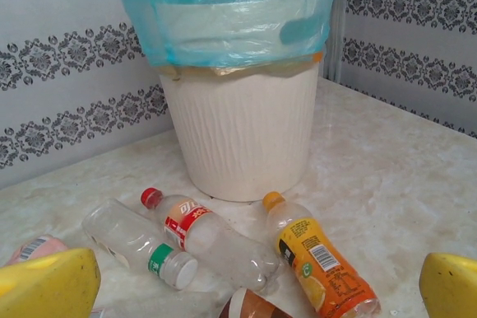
[request] From the camera's view, to reach the orange-labelled bottle located at (340, 295), which way must the pink bottle located at (45, 245) travel horizontally?
[reply] right
[request] which way does the orange-labelled bottle located at (340, 295) move in the image to get to the pink bottle located at (45, 245), up or down?
[reply] up
